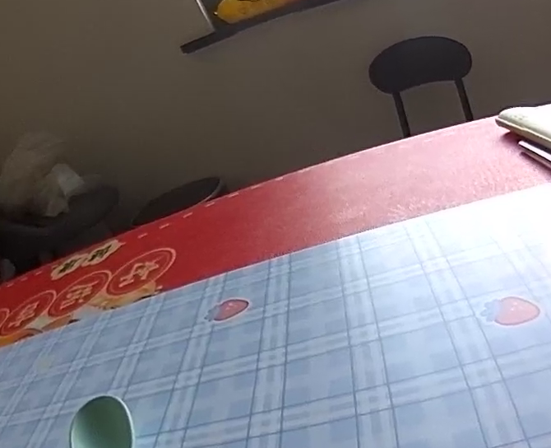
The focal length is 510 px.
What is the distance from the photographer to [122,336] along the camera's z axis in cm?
34.8

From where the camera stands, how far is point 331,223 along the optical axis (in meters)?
0.40

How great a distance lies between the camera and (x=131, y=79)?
1.21m

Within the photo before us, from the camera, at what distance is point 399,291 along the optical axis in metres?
0.28

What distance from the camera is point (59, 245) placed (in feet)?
3.51

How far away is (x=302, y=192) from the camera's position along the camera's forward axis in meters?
0.49

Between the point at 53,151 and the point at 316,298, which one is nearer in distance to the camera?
the point at 316,298

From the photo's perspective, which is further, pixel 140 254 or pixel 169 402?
pixel 140 254

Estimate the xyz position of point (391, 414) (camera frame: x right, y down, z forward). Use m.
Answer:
(0.050, 0.076, 0.197)

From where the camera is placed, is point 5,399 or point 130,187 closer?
point 5,399

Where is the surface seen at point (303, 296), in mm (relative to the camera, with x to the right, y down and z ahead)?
(17, 44, 311)

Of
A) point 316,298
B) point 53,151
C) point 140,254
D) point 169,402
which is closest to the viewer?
point 169,402

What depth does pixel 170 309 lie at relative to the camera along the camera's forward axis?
0.36 metres

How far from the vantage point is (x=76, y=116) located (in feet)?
4.07

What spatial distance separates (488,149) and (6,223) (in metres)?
0.98

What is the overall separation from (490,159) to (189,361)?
1.002 ft

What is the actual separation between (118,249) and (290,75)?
790mm

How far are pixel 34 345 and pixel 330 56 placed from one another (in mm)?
994

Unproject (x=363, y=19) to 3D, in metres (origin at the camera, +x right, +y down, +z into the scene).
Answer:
(0.219, -0.496, 1.141)

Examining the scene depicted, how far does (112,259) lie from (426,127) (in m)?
0.89

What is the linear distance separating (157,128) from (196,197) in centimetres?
23.2

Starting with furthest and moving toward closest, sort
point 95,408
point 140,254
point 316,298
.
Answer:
point 140,254
point 316,298
point 95,408

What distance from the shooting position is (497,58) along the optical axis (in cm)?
114.7
